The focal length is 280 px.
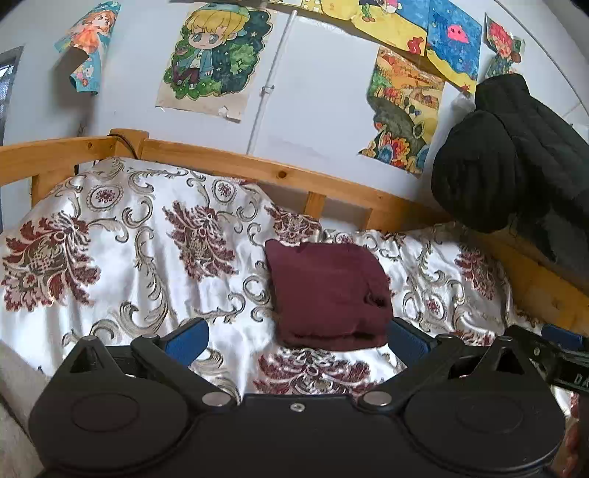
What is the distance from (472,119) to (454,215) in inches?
10.51

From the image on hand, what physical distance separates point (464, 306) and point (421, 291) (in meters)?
0.111

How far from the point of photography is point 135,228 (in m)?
0.378

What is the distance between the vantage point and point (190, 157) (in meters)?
0.646

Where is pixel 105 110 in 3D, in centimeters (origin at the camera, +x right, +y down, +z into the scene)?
(-58.0, -43.5, 59.2)

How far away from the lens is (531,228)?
0.521 meters

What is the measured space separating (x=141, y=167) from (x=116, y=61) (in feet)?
1.490

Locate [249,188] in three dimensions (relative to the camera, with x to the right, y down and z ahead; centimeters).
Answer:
(-12.5, -17.0, 68.7)

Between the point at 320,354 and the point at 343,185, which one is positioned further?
the point at 343,185

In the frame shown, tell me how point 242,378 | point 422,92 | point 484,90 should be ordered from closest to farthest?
point 242,378, point 484,90, point 422,92

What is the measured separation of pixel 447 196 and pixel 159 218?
62.2cm

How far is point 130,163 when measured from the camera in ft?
1.593

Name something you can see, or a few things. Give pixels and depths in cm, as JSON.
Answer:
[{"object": "maroon garment", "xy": [327, 294], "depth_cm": 42.0}, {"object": "varnished wooden bed rail", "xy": [258, 173], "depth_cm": 69.7}, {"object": "quilted black jacket", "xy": [515, 154], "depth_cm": 46.8}, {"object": "glossy white bedspread", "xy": [147, 257], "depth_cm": 35.4}]

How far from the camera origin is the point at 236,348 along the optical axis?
1.135 ft

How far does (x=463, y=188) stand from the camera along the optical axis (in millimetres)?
553

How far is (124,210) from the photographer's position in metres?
0.381

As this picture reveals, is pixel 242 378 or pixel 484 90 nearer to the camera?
pixel 242 378

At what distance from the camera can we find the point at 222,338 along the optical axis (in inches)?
13.90
